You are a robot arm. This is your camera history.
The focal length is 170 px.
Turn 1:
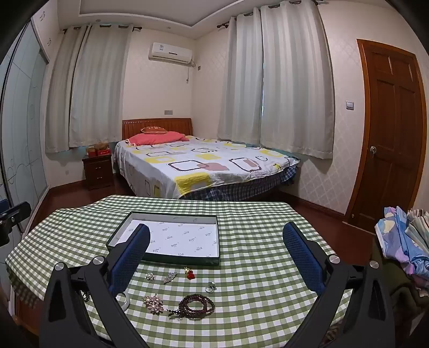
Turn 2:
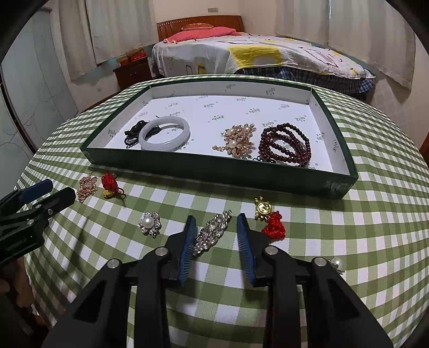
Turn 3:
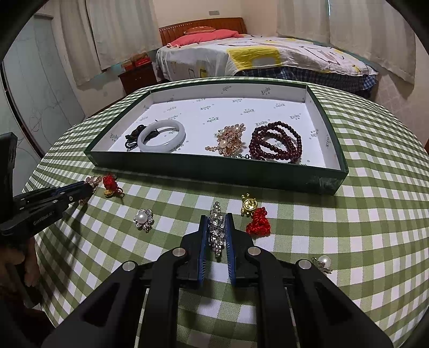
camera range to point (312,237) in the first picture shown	49.4 centimetres.
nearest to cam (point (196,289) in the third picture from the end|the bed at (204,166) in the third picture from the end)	Point (196,289) in the third picture from the end.
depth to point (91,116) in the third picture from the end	181.2 centimetres.
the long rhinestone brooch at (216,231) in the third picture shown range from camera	11.9 centimetres.
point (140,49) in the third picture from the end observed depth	200.9 centimetres.
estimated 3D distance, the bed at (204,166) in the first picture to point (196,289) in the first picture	84.1 centimetres.
